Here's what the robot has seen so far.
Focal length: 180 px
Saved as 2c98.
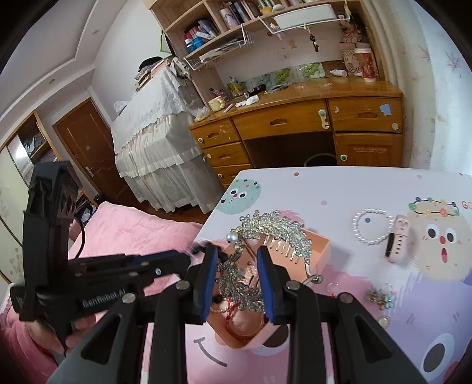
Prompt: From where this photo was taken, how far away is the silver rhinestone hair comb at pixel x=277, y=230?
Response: 0.130 m

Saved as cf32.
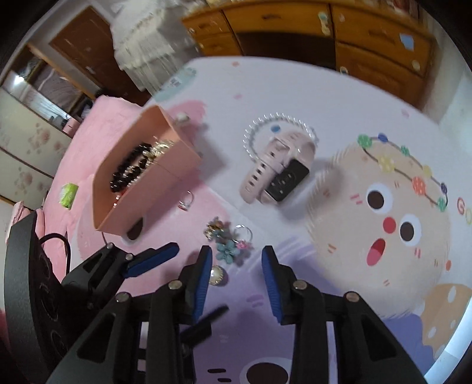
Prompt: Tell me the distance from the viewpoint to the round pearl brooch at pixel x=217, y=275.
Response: 0.159 m

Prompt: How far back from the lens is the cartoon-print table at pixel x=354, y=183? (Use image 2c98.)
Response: 0.299 m

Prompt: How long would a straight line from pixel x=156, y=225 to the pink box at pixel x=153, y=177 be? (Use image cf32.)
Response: 0.061 m

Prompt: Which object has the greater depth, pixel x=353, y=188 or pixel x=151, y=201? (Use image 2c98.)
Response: pixel x=151, y=201

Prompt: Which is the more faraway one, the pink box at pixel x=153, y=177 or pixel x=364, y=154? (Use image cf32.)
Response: the pink box at pixel x=153, y=177

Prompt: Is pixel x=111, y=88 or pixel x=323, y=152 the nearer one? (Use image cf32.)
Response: pixel x=323, y=152

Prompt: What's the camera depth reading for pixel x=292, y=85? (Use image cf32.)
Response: 0.199 m

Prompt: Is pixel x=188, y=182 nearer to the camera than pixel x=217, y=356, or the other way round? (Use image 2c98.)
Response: pixel x=217, y=356

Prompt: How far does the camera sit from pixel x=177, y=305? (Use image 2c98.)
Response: 0.063 m

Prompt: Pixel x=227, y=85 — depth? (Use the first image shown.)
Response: 1.211 m

